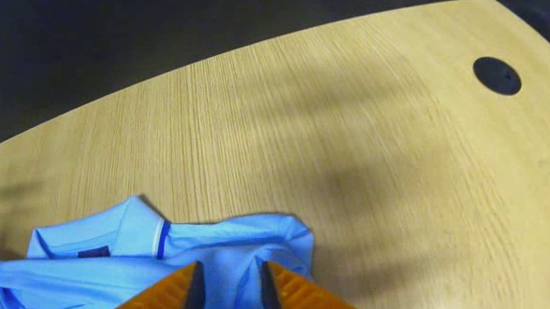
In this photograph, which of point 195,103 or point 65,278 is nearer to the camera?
point 65,278

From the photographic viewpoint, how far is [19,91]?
0.238 metres

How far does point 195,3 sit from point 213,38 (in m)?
0.054

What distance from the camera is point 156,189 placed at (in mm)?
225

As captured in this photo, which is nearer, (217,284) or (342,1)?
(217,284)

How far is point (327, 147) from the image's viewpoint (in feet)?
0.706

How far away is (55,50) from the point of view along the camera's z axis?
0.682ft

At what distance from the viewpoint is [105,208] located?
0.224 metres

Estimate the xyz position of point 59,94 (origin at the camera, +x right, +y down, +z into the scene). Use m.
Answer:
(-0.240, -0.075, 0.267)

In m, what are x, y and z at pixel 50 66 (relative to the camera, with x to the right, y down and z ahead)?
(-0.219, -0.098, 0.224)

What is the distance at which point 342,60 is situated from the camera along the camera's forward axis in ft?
0.839

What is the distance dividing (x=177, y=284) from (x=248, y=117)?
162 mm

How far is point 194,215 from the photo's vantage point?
20.8 cm

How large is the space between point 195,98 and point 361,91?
0.489 ft

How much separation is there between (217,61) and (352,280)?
25.2 cm

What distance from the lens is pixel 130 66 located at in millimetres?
265

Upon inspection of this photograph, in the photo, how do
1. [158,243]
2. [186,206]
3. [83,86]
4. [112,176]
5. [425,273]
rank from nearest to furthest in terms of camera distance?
[425,273] → [158,243] → [186,206] → [112,176] → [83,86]

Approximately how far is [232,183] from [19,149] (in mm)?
317

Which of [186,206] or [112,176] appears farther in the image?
[112,176]

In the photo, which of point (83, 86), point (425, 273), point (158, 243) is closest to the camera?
point (425, 273)

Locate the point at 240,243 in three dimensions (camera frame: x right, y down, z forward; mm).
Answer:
(-21, 67, 191)

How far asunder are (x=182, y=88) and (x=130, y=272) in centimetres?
19.7

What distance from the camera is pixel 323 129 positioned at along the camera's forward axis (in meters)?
0.223
